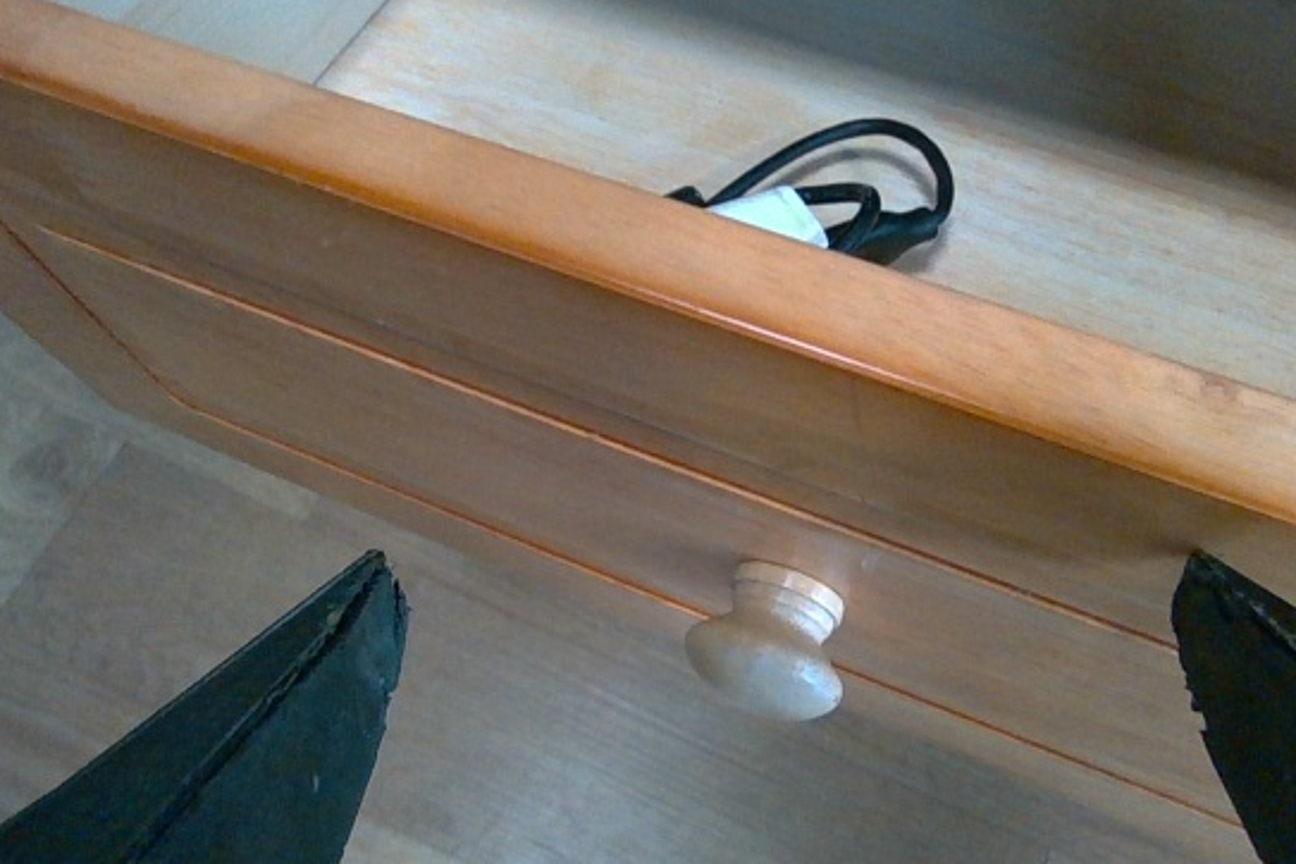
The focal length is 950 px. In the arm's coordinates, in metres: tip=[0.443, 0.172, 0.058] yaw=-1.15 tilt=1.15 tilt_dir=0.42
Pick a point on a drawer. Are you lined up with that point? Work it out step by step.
Drawer: at (321, 127)
Going straight down, the gripper lands at: (745, 703)
Gap right in the image ≈ -0.054 m
Gap up in the image ≈ 0.049 m
Image right, in the arm's axes = (cos(yaw), sin(yaw)) = (cos(-1.15), sin(-1.15)) = (0.408, -0.913)
Image up, in the arm's axes = (-sin(yaw), cos(yaw)) = (0.913, 0.408)
Move = gap right × image right + gap up × image up = -0.054 × (0.408, -0.913) + 0.049 × (0.913, 0.408) = (0.023, 0.069) m
New position = tip + move = (0.443, 0.172) + (0.023, 0.069) = (0.466, 0.241) m
Length of the move = √(0.023² + 0.069²) = 0.073 m
Lined up (within 0.02 m)? 0.073 ≥ 0.02, so no
